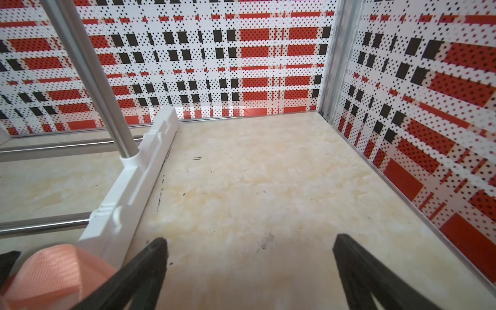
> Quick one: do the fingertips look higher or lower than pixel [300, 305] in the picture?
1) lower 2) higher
2)
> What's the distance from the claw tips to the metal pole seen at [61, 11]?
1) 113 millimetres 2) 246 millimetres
2)
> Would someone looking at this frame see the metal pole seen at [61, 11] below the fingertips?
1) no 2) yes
1)
